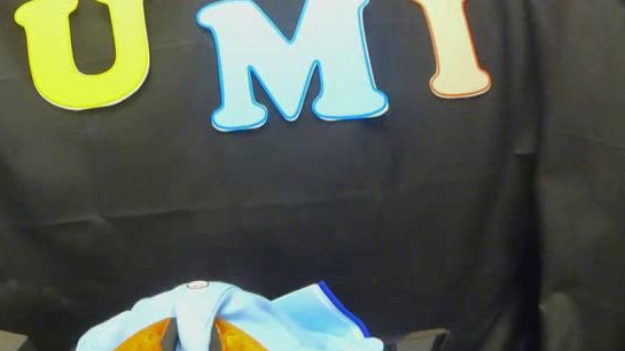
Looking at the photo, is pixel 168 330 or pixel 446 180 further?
pixel 446 180

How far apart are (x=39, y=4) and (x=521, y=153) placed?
3.840ft

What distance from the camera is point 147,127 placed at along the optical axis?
2.301ft

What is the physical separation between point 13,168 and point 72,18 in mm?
407

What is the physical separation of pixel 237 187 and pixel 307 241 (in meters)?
0.20

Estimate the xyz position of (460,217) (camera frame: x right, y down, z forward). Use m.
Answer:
(0.360, 0.110, 0.847)

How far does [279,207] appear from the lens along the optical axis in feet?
2.53

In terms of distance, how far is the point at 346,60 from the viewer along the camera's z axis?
2.319 feet

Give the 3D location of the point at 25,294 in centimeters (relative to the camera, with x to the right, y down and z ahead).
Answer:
(-67.3, 35.0, 67.7)

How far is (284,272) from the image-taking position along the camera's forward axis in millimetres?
813

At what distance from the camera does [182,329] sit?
0.385 feet

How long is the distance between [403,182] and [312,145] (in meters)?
0.22

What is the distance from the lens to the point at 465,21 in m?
0.72

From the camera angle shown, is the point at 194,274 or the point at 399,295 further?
the point at 399,295

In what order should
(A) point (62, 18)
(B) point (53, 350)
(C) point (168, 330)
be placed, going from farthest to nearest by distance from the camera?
(B) point (53, 350) > (A) point (62, 18) > (C) point (168, 330)

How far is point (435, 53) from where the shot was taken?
0.73 meters

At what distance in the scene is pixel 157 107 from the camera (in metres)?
0.70

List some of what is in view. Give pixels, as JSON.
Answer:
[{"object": "light blue garment", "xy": [310, 340]}]
